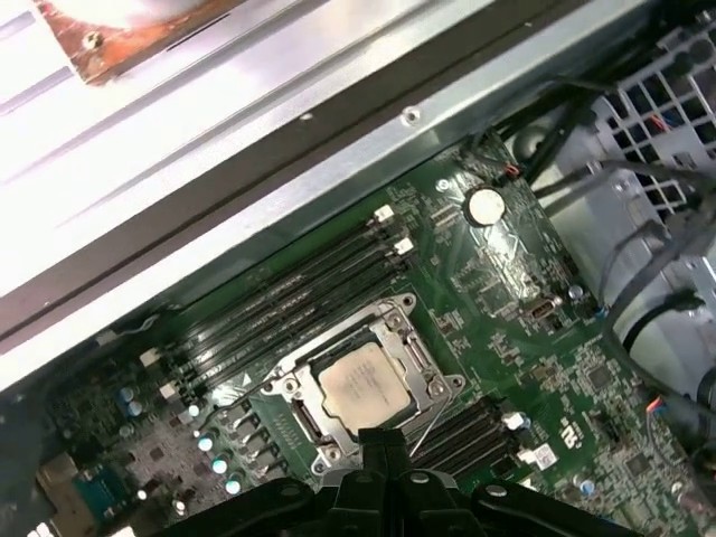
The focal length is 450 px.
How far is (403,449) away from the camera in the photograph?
140 millimetres

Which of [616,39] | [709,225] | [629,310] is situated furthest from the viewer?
[629,310]

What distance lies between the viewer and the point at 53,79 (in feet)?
0.879

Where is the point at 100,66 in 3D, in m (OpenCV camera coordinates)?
(-0.151, -0.122, 0.260)

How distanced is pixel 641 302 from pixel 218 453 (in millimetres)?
272

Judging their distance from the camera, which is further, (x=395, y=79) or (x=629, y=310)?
(x=629, y=310)

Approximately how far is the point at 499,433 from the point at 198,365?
17.6 centimetres

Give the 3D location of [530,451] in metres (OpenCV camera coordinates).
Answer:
(0.096, 0.097, 0.241)

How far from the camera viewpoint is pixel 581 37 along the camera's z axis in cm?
10.7

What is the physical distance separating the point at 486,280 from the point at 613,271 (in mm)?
87

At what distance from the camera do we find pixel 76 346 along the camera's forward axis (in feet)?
0.347

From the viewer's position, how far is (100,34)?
259 millimetres

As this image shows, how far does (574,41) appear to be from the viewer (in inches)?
4.19

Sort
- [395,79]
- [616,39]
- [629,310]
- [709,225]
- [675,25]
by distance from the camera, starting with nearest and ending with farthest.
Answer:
1. [395,79]
2. [709,225]
3. [675,25]
4. [616,39]
5. [629,310]

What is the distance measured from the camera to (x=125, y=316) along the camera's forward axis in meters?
0.107

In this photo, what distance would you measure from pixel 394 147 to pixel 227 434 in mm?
209

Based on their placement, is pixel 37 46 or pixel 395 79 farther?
pixel 37 46

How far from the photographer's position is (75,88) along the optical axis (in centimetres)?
26.9

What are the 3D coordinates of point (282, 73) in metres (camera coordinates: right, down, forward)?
(-0.046, -0.126, 0.278)

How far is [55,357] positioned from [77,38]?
0.786 feet

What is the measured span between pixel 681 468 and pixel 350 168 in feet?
0.961

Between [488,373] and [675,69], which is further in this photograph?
[488,373]

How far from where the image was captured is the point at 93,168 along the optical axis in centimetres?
27.2
